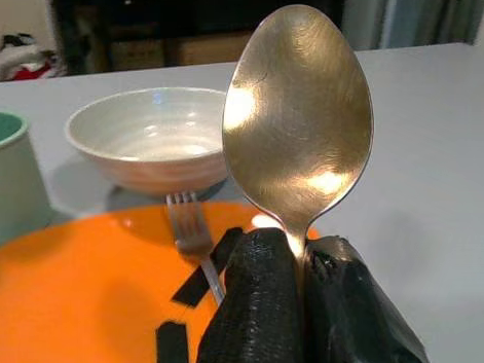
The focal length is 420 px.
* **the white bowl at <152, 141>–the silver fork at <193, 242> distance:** 13.6 centimetres
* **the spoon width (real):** 4.4 centimetres
